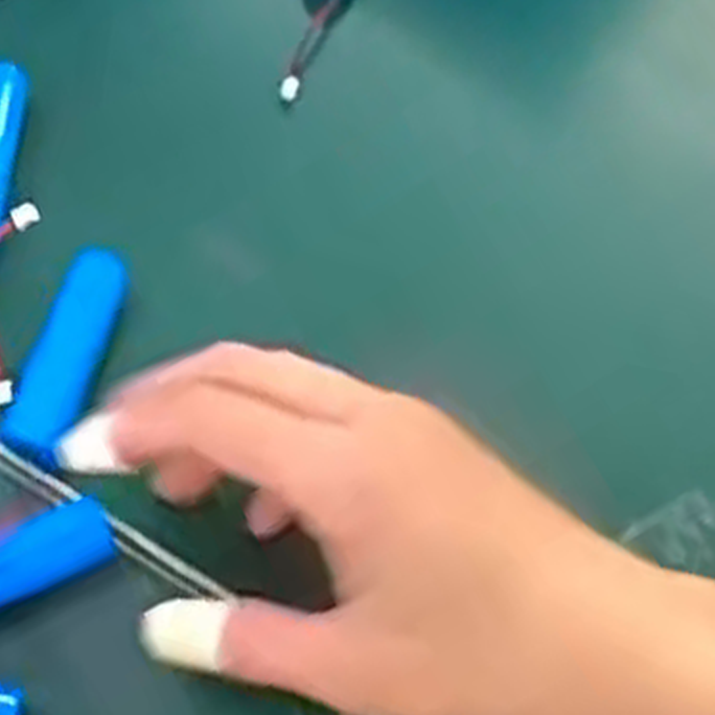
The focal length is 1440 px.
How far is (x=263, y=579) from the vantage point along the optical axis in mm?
423

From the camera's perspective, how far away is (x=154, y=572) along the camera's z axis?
412 millimetres

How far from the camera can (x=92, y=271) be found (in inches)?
17.42

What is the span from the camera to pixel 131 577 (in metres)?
0.410

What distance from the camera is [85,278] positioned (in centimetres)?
44.2

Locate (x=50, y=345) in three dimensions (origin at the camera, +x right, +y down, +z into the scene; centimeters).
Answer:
(-9.3, -0.3, 43.3)

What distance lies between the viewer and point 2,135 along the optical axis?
45.9 centimetres

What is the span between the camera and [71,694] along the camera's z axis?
394 millimetres

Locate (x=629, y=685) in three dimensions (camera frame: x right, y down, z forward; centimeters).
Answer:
(6.4, 7.7, 35.6)

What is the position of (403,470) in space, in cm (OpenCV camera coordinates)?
(1.1, 2.7, 35.2)

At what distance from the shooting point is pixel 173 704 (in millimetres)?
402

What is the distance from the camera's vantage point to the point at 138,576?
1.349 feet
